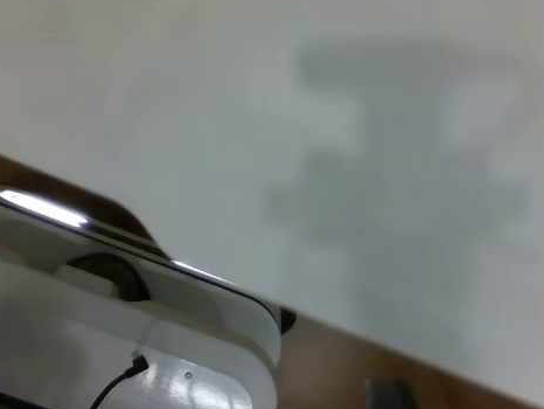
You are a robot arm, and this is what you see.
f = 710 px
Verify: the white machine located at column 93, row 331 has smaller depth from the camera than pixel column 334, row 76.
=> Nope.
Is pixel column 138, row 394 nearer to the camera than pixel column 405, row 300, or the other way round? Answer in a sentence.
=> In the comparison between pixel column 405, row 300 and pixel column 138, row 394, the closer to the camera is pixel column 405, row 300.
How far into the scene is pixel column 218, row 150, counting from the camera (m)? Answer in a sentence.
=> From the viewpoint of this photo, pixel column 218, row 150 is 0.47 metres away.
